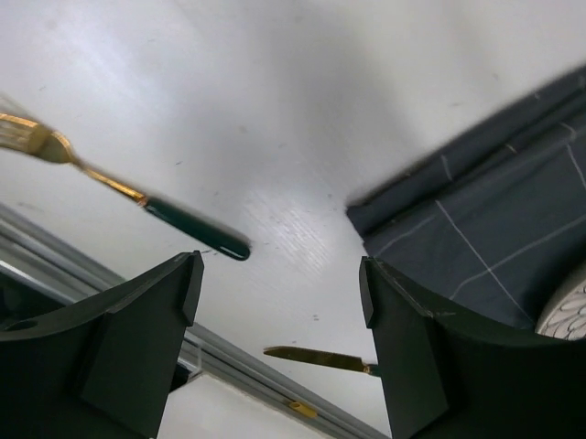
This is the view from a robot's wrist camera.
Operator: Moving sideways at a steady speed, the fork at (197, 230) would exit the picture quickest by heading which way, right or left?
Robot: left
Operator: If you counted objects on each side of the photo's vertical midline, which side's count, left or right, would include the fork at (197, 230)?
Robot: left
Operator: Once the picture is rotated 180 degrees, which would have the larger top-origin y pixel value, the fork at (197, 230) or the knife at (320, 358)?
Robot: the fork
